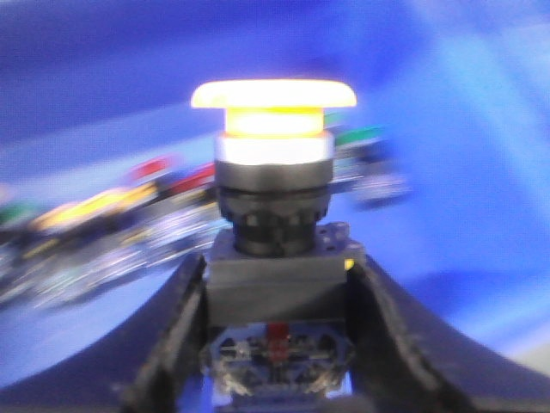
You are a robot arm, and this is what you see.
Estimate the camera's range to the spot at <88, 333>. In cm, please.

35.8 centimetres

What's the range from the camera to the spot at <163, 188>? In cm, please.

37.1 centimetres

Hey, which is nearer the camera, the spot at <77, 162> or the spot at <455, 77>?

the spot at <455, 77>

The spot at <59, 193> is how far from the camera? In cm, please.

41.0 centimetres

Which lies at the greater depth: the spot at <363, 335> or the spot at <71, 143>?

the spot at <71, 143>

